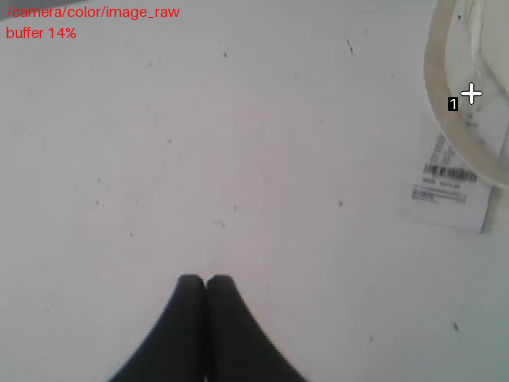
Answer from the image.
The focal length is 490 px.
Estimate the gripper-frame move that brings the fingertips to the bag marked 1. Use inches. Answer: 7in right / 1in up / 8in forward
